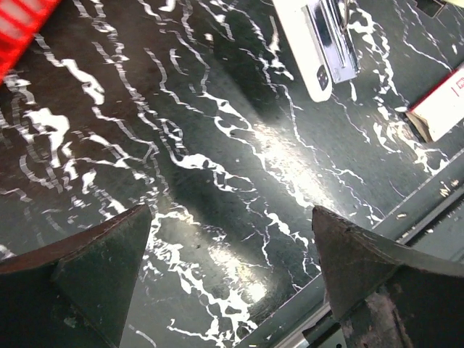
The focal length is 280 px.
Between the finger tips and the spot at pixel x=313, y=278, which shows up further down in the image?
The spot at pixel x=313, y=278.
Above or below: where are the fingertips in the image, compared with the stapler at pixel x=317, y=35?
Below.
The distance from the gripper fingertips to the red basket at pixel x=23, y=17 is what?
Approximately 24.2 centimetres.
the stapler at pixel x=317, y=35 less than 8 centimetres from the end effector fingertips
No.
